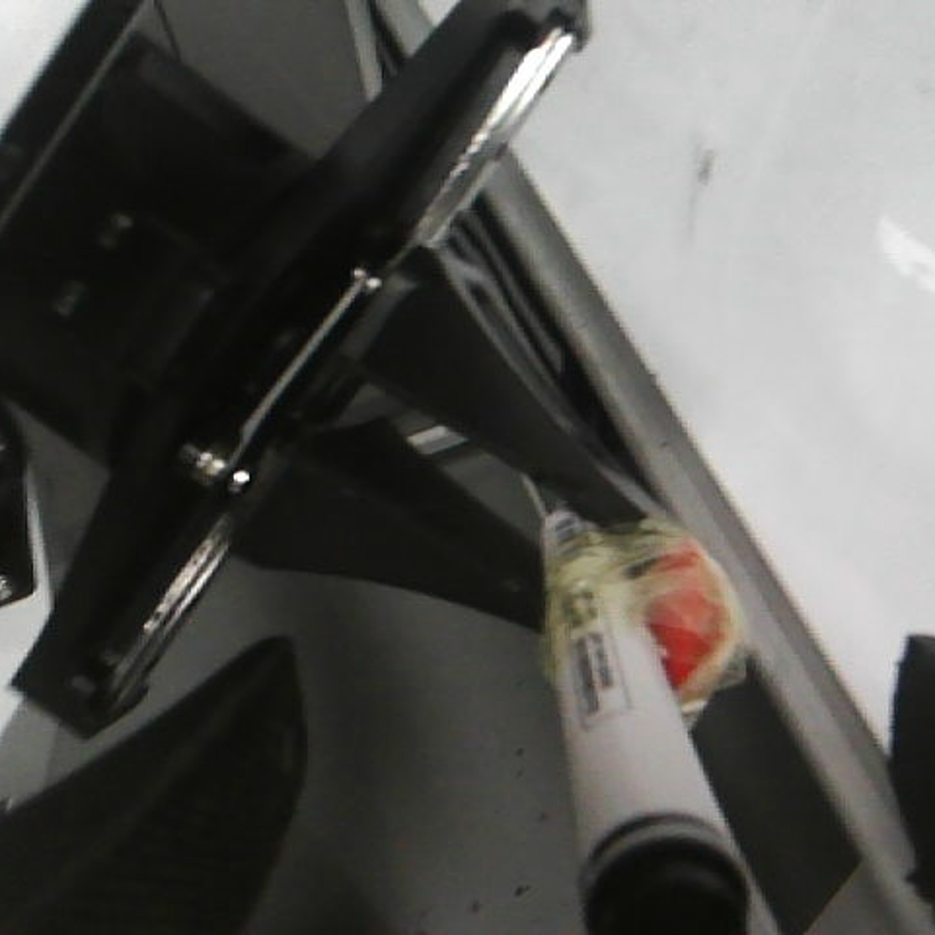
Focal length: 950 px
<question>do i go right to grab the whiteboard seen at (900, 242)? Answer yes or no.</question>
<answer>Yes.</answer>
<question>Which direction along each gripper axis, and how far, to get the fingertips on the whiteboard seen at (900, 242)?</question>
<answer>3.2 in right, then 1.3 in up, then 6.4 in forward.</answer>
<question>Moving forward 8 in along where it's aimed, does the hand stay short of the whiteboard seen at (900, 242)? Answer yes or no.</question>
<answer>No.</answer>
